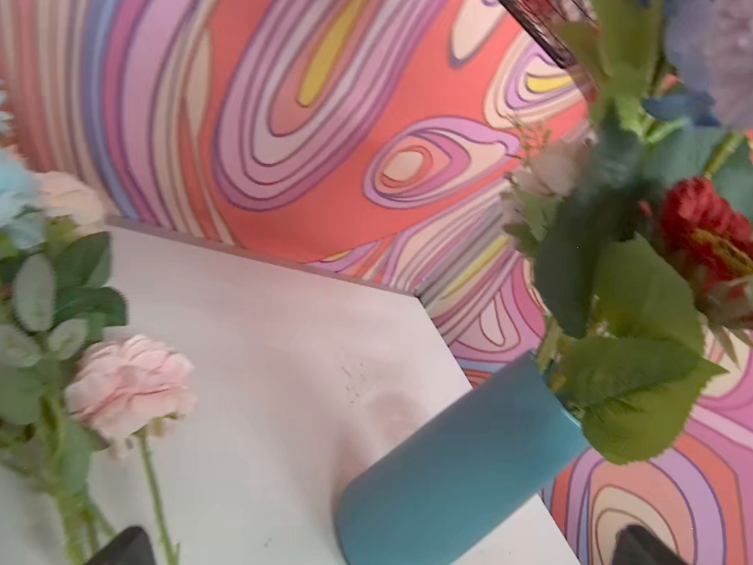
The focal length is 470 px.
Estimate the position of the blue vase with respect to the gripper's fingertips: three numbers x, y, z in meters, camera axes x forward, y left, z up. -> (0.233, -0.077, -0.054)
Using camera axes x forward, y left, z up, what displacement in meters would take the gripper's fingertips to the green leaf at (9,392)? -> (0.139, 0.184, 0.002)
